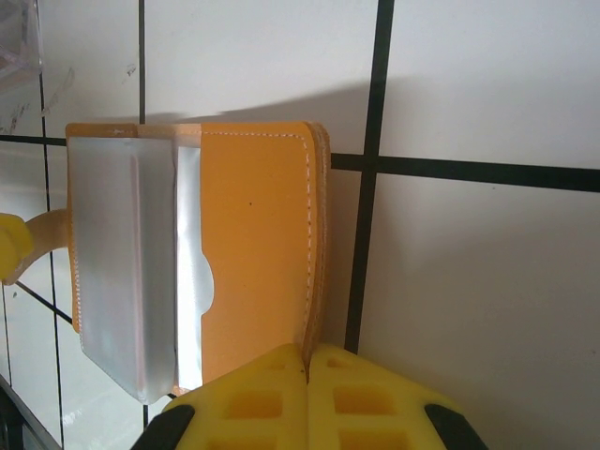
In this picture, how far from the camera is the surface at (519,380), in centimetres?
About 7.3 cm from the camera.
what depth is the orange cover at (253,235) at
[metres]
I'd estimate 0.094 m.
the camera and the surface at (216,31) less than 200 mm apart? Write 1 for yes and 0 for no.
1
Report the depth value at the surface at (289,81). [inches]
That's 3.9 in.
